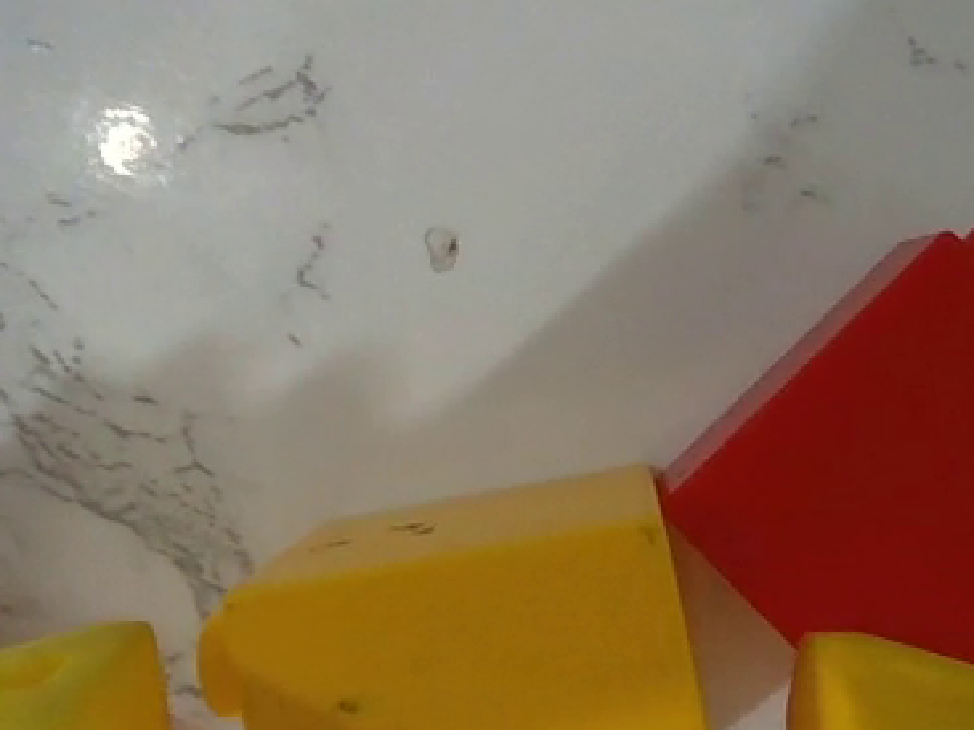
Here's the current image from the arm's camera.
Question: If a robot asked for the item further right, in the camera's view, chose wrongly, which did it take, the yellow brick at (436, 617) or the red brick at (924, 447)?
Answer: the yellow brick

Question: Which of the red brick at (924, 447) or the yellow brick at (436, 617) does not have the other one to its right, from the camera's view?
Answer: the red brick

Question: Treated as a south-up map, would the red brick at (924, 447) lie to the north of the yellow brick at (436, 617)?
Answer: no

